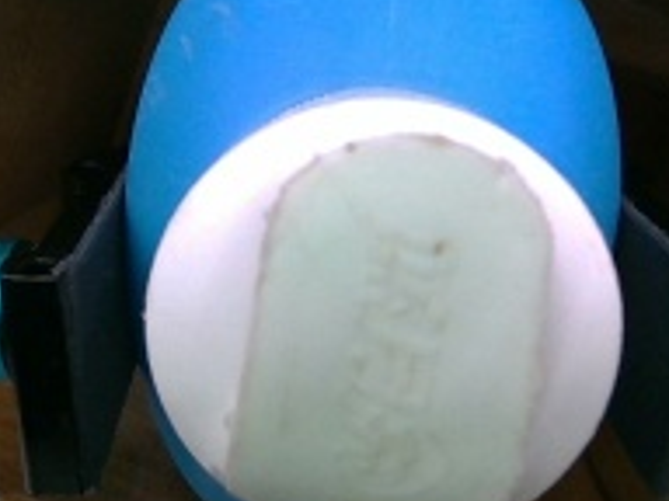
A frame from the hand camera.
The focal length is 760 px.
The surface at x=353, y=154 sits 62 mm from the camera.
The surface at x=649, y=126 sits 233 mm from the camera.
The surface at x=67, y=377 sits 77 mm from the camera.
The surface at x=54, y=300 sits 74 mm from the camera.
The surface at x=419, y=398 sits 68 mm from the camera.
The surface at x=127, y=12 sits 201 mm from the camera.
